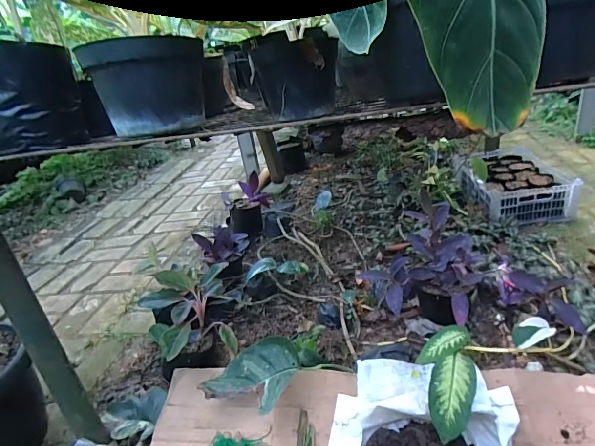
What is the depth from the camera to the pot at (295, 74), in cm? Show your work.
Edges: (242, 49), (337, 49)
Actual size across the view ~ 13.6 cm
Size in pixels = 337 - 242 = 95 px
Focal length ~ 380 px
Depth = focal length * actual size / size in pixels = 380 * 13.6 / 95 = 54.4 cm
